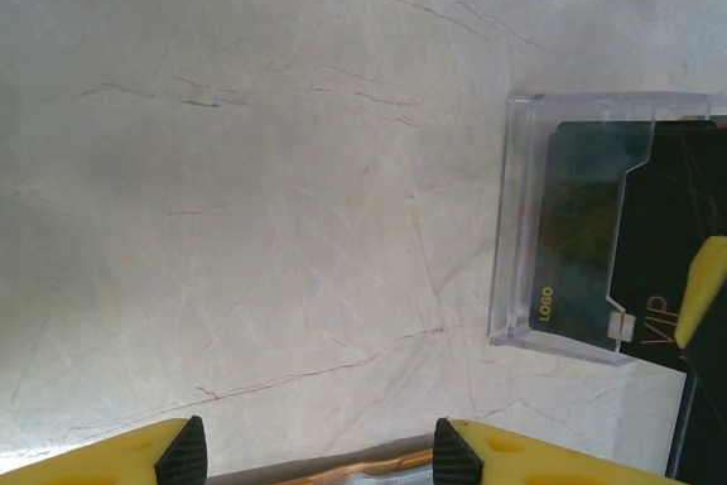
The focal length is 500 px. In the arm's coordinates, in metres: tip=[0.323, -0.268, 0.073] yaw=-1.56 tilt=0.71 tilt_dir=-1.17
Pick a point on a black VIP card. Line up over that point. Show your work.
Black VIP card: pixel (632, 205)
Where the gripper would land: (193, 356)
Error right in the picture ~ 0.137 m
Error up in the picture ~ 0.037 m
Picture right, in the arm's axes = (cos(yaw), sin(yaw)) = (cos(-1.56), sin(-1.56)) = (0.011, -1.000)
Picture up, in the arm's axes = (-sin(yaw), cos(yaw)) = (1.000, 0.011)
Move = error right * picture right + error up * picture up = 0.137 * (0.011, -1.000) + 0.037 * (1.000, 0.011) = (0.039, -0.137) m
New position = tip + move = (0.323, -0.268) + (0.039, -0.137) = (0.362, -0.405) m
Distance to move = sqrt(0.039**2 + (-0.137)**2) = 0.142 m
Lined up to begin with (within 0.02 m)? 0.142 >= 0.02, so no
